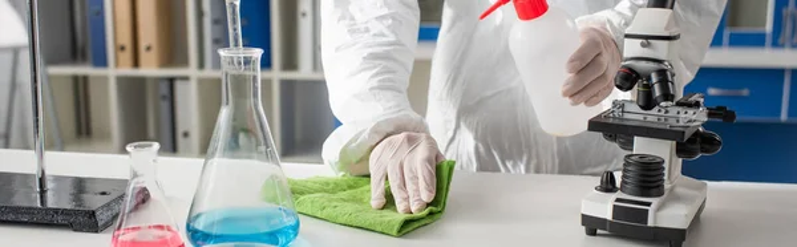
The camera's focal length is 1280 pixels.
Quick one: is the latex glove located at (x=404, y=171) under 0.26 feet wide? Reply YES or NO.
NO

